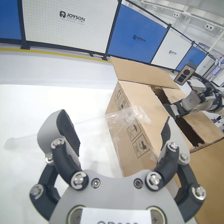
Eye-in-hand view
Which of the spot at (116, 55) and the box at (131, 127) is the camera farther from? the spot at (116, 55)
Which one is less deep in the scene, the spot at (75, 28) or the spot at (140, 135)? the spot at (140, 135)
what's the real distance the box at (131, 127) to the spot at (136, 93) 10.1 centimeters
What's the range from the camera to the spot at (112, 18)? 181.8 centimeters
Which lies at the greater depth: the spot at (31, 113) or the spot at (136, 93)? the spot at (31, 113)
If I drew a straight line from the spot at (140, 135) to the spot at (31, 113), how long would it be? 33.4 centimeters
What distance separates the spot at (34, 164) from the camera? 23.8 centimeters
